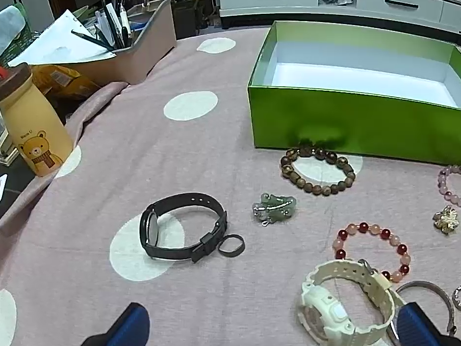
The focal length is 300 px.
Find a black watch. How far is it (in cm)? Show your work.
Pixel: (147, 229)
Edges: (139, 235), (227, 222)
Span in the image = √((227 − 139)² + (235 − 222)²) = 89 px
Actual span ≈ 7.0 cm
Depth = focal length × actual span ÷ span in the image = 300 × 7.0 ÷ 89 = 23.6 cm
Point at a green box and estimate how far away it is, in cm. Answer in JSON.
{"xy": [346, 94], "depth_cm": 23.9}
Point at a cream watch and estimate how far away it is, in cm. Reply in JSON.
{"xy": [324, 318], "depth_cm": 16.6}
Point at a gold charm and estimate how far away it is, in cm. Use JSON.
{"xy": [447, 220], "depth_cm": 23.2}
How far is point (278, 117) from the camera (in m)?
0.271
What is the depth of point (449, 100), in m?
0.361
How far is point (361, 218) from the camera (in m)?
0.253
